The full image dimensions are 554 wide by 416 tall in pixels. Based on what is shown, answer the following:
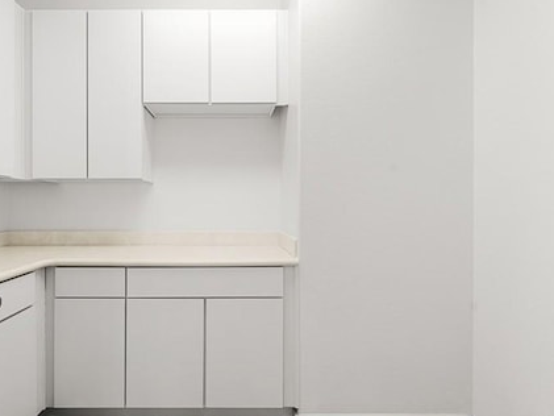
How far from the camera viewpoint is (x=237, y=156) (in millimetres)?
3013

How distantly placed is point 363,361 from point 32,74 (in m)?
2.27

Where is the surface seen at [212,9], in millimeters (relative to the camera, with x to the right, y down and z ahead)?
(-393, -1196, 2933)

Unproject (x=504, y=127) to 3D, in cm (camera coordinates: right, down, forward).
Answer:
(95, -34, 214)

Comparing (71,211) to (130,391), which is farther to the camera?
(71,211)

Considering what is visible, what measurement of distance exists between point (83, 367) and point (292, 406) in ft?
3.38

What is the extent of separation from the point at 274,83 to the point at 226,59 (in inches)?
11.3

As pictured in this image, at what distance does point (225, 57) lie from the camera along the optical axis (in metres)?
2.64

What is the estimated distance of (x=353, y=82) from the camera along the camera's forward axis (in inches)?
92.7

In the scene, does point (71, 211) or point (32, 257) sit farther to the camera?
point (71, 211)

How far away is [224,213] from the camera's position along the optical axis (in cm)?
301

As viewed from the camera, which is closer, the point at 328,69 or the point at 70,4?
the point at 328,69

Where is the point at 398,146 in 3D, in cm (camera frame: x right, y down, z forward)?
(57, -29, 238)

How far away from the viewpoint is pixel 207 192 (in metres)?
3.00

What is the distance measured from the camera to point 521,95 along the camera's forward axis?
6.63 ft

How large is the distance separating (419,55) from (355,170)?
0.62 metres

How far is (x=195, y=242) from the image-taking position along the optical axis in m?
2.97

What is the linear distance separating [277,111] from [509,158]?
4.42ft

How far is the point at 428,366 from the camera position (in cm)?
239

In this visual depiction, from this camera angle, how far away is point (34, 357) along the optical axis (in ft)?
7.09

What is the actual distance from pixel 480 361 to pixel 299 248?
38.5 inches
